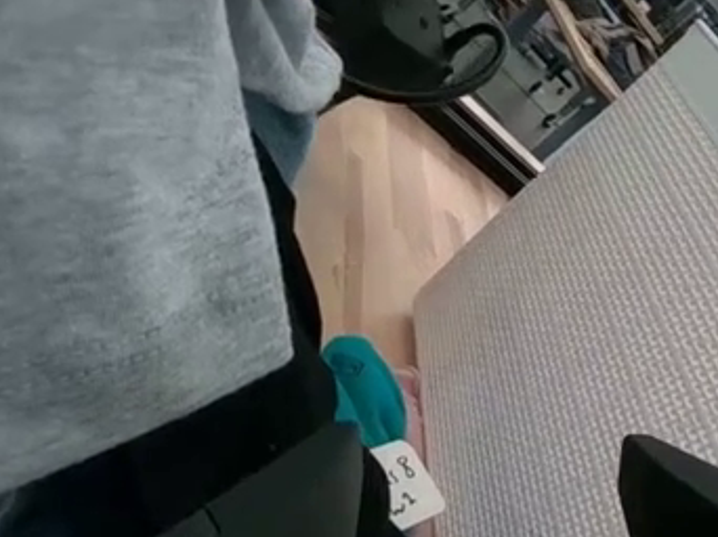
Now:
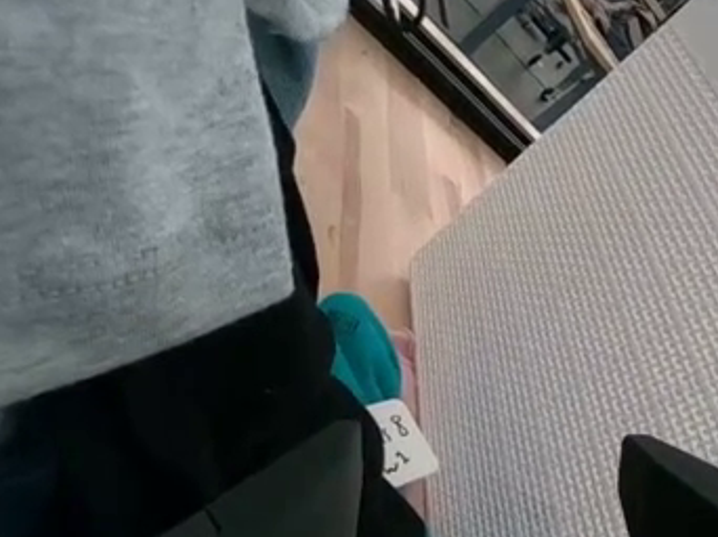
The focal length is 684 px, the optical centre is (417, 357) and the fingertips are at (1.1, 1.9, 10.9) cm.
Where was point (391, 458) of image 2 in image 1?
[397, 500]
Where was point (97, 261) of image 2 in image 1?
[103, 345]
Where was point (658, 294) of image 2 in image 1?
[656, 331]
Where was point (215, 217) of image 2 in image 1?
[215, 291]
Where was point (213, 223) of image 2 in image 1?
[213, 297]
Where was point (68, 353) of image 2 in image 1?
[77, 432]
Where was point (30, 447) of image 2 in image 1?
[43, 518]
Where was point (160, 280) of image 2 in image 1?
[164, 356]
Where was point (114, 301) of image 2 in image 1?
[120, 380]
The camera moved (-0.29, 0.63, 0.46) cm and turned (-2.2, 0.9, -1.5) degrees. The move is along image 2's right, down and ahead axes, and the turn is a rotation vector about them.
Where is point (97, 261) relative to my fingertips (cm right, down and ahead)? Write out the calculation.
Same point in image 1: (103, 345)
Lens distortion: small
Corrected for the turn = (103, 345) rotated by (2.2, -0.9, 1.5) degrees = (90, 310)
Disparity in y = 310 - 261 = 49 px
Pixels from centre = 310 - 357 = -47 px
Depth = (focal length × move down - pixels from centre × move ahead) / disparity = (684 × 0.63 - (-47) × 0.46) / 49 = (430.92 - (-21.62)) / 49 = 452.54 / 49 = 9.2 cm
Right of the camera = (x - centre x) × depth / focal length = (97 - 417) × 9.2 / 684 = -4.3 cm
Down from the camera = (y - centre y) × depth / focal length = (261 - 357) × 9.2 / 684 = -1.3 cm
Offset = (right, down, depth) - fingertips = (-4.3, -1.3, 9.2) - (1.1, 1.9, 10.9) = (-5.4, -3.2, -1.7) cm
Would closing now pinch that exact spot? no
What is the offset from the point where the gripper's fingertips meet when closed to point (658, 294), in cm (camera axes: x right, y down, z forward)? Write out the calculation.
Same point in image 1: (656, 331)
Lens distortion: small
Corrected for the turn = (656, 331) rotated by (2.2, -0.9, 1.5) degrees = (645, 311)
Disparity in y = 311 - 294 = 17 px
Pixels from centre = 311 - 357 = -46 px
Depth = (focal length × move down - pixels from centre × move ahead) / disparity = (684 × 0.63 - (-46) × 0.46) / 17 = (430.92 - (-21.16)) / 17 = 452.08 / 17 = 26.6 cm
Right of the camera = (x - centre x) × depth / focal length = (658 - 417) × 26.6 / 684 = 9.4 cm
Down from the camera = (y - centre y) × depth / focal length = (294 - 357) × 26.6 / 684 = -2.5 cm
Offset = (right, down, depth) - fingertips = (9.4, -2.5, 26.6) - (1.1, 1.9, 10.9) = (8.3, -4.4, 15.7) cm
Would closing now pinch that exact spot? no
